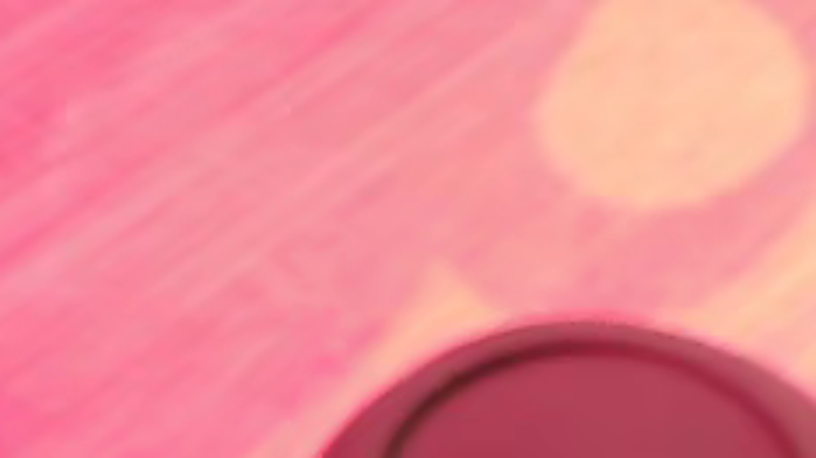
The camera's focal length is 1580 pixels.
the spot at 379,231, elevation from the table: 0mm
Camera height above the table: 126mm
